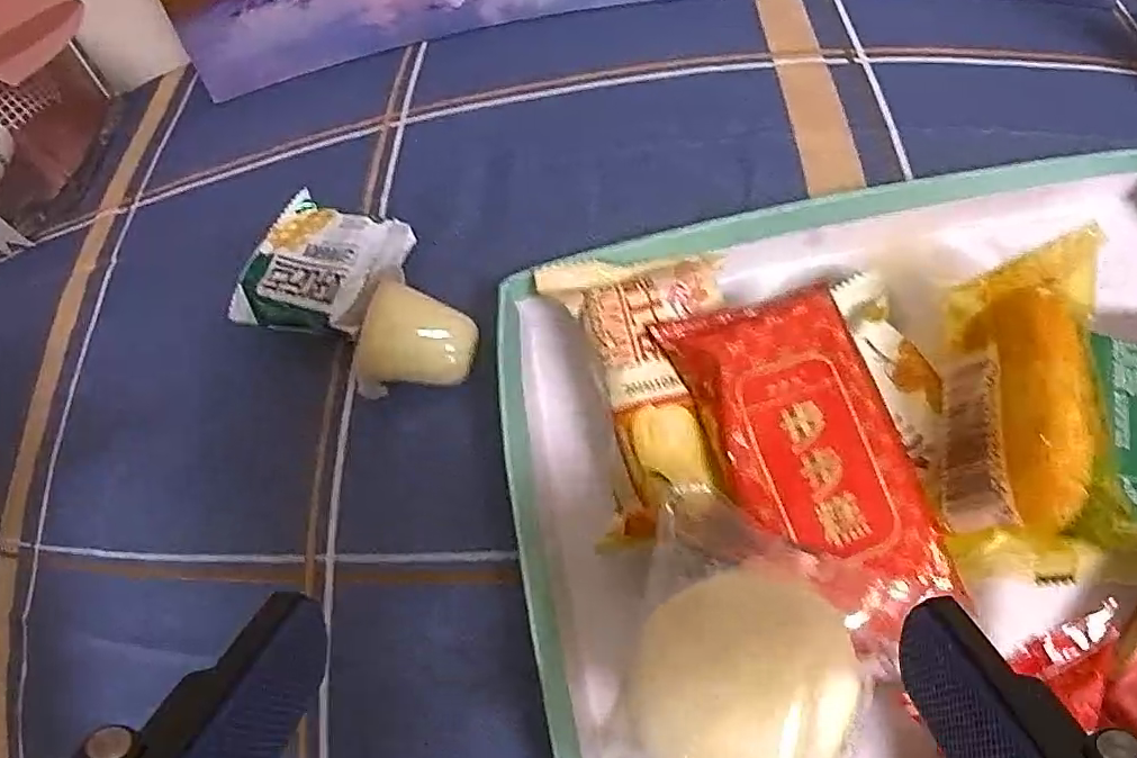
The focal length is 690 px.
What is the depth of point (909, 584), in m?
0.176
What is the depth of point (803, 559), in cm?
17.3
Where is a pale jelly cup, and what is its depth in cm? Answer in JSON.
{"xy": [422, 340], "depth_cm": 24.2}
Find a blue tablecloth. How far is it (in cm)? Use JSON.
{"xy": [202, 502], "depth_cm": 26.0}
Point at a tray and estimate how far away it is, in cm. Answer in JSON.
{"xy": [1135, 206], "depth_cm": 23.7}
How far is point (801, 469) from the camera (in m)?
0.186
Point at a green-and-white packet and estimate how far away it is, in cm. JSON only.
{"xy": [314, 276], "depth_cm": 26.4}
